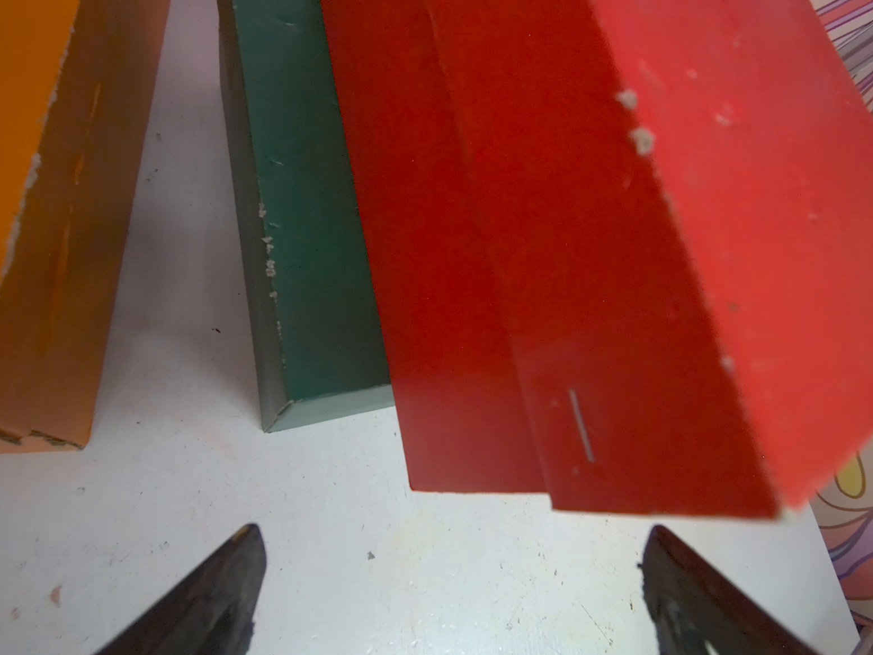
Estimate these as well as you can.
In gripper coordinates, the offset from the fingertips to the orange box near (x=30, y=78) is 0.133 m left, 0.101 m up and 0.080 m forward.
